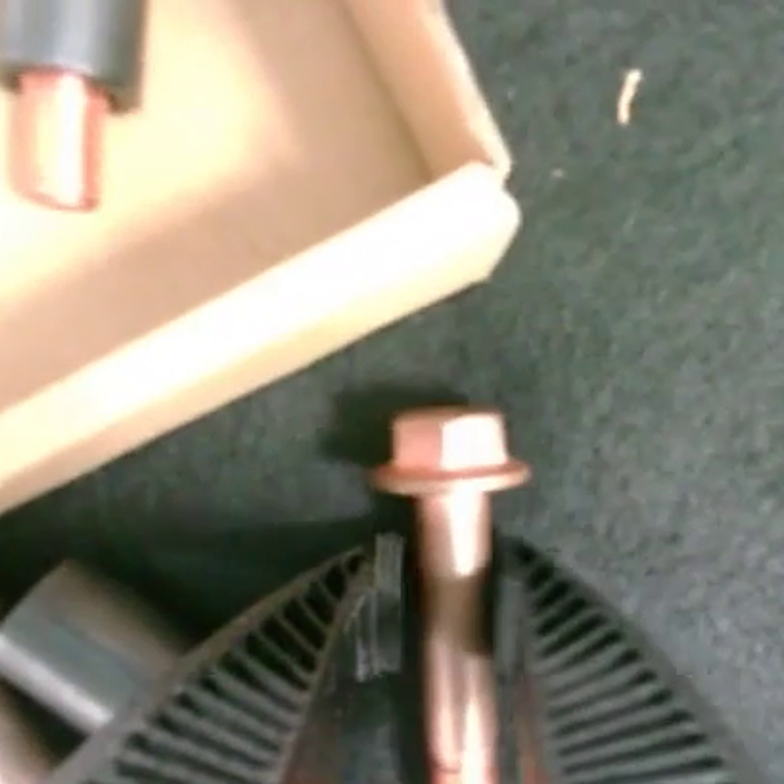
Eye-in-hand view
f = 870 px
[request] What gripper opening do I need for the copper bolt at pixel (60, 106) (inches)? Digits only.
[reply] 0.4
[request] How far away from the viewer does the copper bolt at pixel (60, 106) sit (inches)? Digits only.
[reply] 4.2
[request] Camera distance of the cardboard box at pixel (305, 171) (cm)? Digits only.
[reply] 11.6
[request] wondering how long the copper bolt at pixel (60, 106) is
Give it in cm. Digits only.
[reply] 1.6
